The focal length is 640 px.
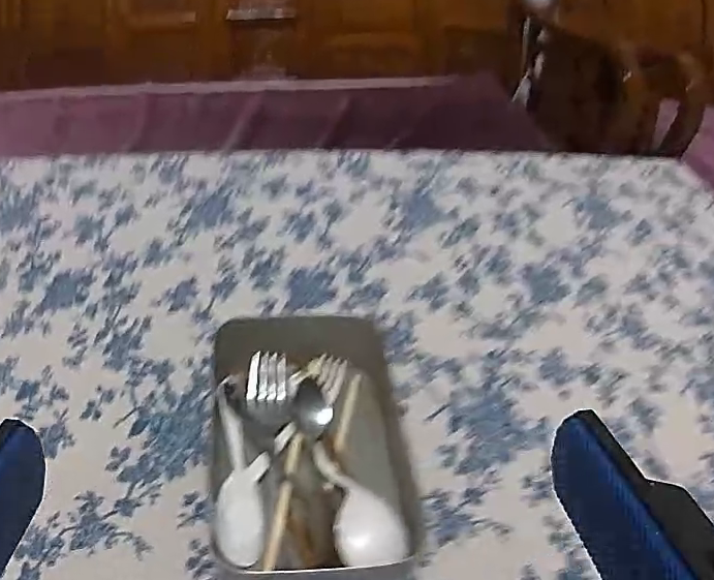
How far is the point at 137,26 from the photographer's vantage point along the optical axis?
126.3 centimetres

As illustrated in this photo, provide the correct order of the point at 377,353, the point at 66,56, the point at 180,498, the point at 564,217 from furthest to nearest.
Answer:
the point at 66,56 > the point at 564,217 > the point at 377,353 > the point at 180,498

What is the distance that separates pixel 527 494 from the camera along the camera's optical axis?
1.371ft

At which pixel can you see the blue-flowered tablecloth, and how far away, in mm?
(560, 285), 614 mm

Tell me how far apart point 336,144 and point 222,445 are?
0.762 m

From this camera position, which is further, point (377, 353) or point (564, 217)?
point (564, 217)

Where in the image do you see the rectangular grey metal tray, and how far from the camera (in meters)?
(397, 451), 0.426 meters

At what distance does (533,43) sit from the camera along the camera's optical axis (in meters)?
1.270

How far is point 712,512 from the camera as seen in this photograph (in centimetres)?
40.0

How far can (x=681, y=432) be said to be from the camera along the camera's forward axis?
46.4 centimetres

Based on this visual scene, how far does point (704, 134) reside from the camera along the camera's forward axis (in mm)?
1236

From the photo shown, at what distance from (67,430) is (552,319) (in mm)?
425

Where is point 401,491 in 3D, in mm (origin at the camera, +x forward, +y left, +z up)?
(412, -31, -135)

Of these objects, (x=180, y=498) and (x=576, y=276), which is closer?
(x=180, y=498)

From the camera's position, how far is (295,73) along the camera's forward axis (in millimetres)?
1349

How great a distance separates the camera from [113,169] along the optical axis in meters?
0.745

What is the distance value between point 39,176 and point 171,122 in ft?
1.456

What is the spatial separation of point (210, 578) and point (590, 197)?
637mm

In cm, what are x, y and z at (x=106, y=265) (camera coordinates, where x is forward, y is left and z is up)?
(58.7, 24.4, 2.2)
